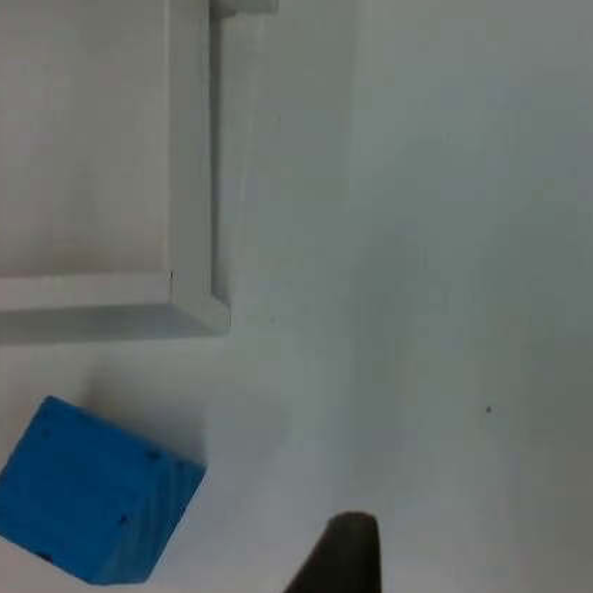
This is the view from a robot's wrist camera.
Query: For a two-finger grasp, how wide is the blue block? Report lengths in centimeters.
Result: 6.5
